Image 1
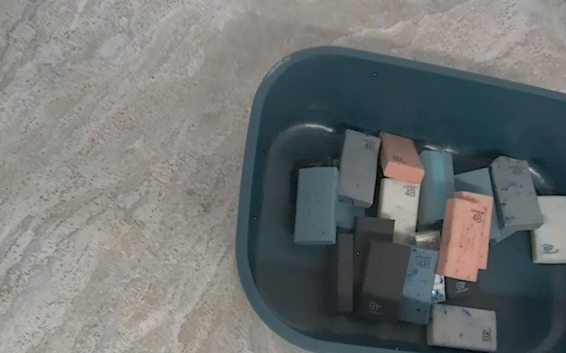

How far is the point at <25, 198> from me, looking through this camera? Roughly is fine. 11 in, roughly.
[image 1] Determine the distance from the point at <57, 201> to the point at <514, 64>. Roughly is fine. Looks like 14 in.
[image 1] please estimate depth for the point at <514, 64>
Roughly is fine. About 15 in.
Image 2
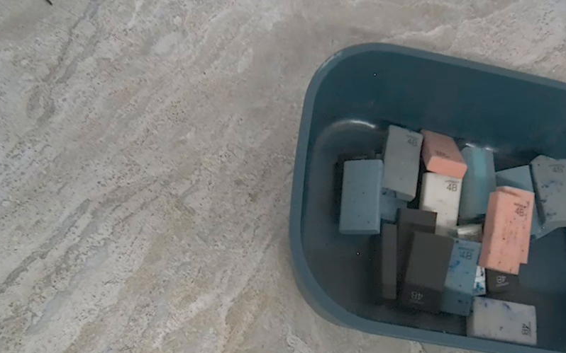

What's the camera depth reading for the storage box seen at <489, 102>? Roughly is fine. Around 13 in.
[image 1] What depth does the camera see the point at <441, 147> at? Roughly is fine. Depth: 14 in.
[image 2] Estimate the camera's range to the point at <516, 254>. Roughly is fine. The camera is 11 in from the point at <516, 254>.
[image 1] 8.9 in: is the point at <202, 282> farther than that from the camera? yes
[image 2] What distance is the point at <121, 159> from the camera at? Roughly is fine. 12 in from the camera.
